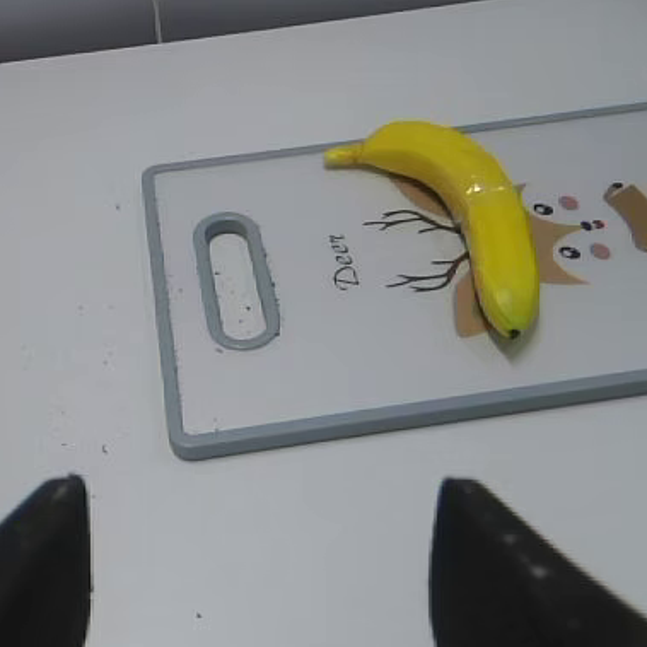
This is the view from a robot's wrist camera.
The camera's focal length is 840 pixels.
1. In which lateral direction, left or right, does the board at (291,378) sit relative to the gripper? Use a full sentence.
In this image, the board at (291,378) sits on the gripper's right.
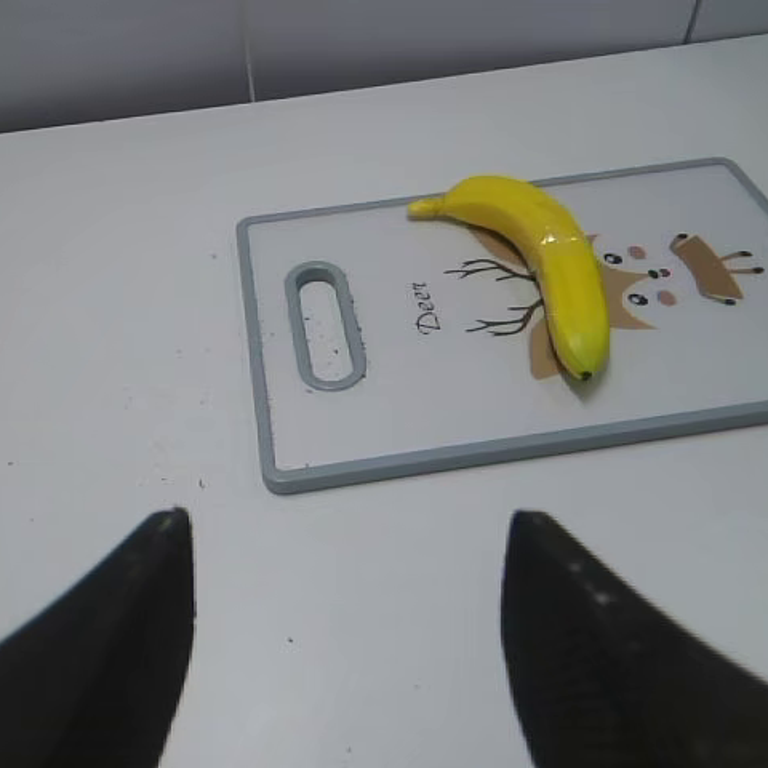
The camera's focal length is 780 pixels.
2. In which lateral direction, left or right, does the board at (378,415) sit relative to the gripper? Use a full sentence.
In this image, the board at (378,415) sits on the gripper's right.
